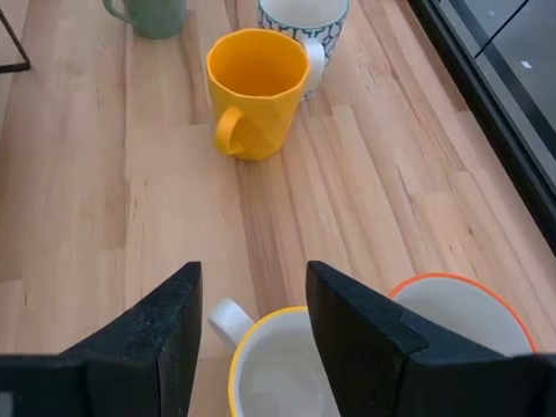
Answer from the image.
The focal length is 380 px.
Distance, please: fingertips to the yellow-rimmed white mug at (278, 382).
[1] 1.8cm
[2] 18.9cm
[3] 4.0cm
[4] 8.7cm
[2]
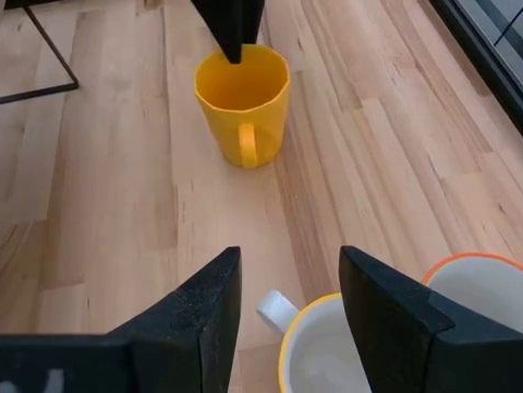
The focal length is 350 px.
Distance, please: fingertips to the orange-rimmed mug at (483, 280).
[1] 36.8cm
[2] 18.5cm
[2]
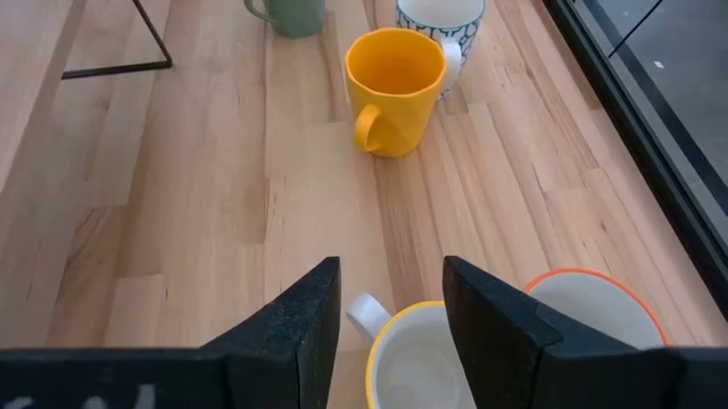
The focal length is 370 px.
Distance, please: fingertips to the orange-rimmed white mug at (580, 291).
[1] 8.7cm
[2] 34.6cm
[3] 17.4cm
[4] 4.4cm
[3]
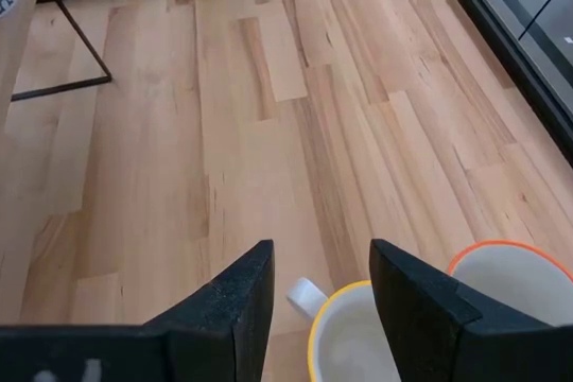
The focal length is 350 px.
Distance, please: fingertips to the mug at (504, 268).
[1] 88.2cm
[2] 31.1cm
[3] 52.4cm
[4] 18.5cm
[4]
